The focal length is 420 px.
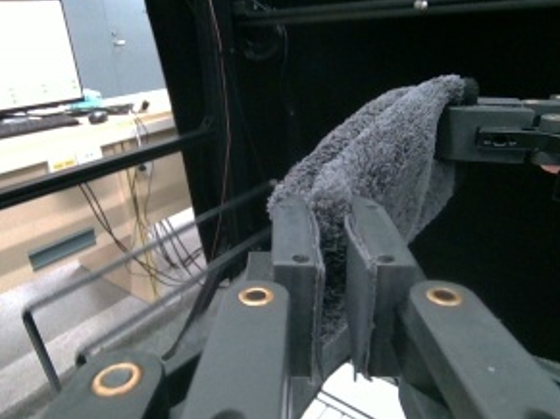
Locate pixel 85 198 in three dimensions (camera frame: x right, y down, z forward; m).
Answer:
(-0.637, -0.035, 1.372)

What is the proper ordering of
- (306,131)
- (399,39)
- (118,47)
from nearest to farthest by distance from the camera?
(399,39), (306,131), (118,47)

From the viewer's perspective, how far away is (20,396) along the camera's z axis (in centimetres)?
128.7

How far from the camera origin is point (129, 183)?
4.845 ft

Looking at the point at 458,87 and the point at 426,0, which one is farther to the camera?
the point at 426,0

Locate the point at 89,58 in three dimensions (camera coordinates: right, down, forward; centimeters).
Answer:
(-197.5, -156.9, 432.2)

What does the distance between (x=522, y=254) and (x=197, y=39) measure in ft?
3.510

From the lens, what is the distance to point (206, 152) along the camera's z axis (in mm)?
1362

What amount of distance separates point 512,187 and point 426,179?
3.165ft

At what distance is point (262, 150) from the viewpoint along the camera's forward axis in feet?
4.690

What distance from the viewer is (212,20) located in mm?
1188

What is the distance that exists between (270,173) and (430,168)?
1.301 metres

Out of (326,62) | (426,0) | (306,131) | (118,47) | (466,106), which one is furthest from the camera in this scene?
(118,47)

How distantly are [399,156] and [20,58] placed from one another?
162.7cm

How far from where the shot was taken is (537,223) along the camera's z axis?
98.8cm

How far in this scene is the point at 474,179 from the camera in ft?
3.437

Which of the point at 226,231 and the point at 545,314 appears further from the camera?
the point at 226,231

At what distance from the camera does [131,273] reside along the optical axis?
1687 millimetres

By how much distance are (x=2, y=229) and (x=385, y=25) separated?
1204 mm

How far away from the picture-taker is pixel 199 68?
1.269m

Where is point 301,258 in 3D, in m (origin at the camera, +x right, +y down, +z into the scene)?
(0.004, 0.008, 0.069)

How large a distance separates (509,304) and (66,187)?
117.0cm
